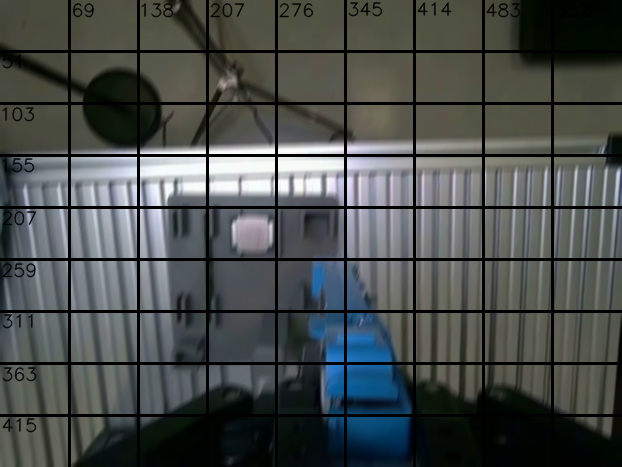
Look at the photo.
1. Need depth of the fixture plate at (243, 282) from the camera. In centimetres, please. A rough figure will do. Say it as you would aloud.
forty-eight centimetres
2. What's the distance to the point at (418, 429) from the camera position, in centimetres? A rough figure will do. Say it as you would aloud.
ten centimetres
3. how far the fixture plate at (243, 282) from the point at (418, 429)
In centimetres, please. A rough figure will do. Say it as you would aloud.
thirty-nine centimetres
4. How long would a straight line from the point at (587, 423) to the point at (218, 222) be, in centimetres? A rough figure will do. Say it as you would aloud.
fifty-eight centimetres
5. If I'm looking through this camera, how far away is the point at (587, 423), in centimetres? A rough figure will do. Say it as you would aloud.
fifty-three centimetres
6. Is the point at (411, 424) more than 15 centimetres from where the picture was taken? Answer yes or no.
no
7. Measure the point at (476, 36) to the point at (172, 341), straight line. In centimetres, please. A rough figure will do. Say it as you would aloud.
one hundred twenty-nine centimetres
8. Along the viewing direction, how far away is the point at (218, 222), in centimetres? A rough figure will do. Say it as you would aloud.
forty-six centimetres
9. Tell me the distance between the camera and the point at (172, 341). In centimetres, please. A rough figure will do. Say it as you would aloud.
forty-eight centimetres
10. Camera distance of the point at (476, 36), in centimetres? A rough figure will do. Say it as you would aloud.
one hundred twenty-three centimetres
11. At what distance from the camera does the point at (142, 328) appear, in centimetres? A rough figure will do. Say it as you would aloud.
forty-eight centimetres
